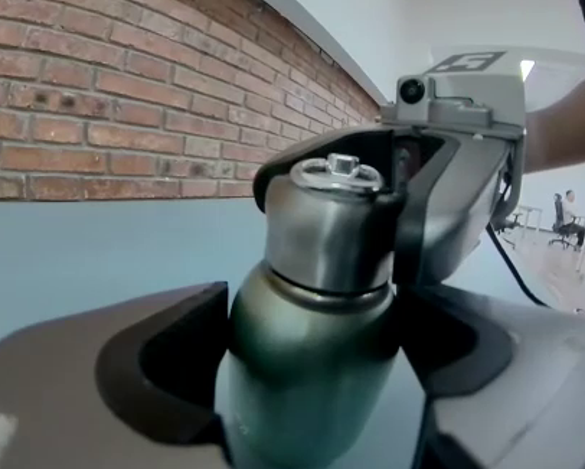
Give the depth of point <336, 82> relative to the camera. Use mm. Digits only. 908
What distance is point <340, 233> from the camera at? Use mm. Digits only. 77
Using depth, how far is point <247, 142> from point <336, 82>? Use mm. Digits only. 641
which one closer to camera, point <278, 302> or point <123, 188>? point <278, 302>
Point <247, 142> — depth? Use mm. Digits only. 661
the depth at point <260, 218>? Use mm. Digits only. 541
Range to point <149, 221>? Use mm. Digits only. 387
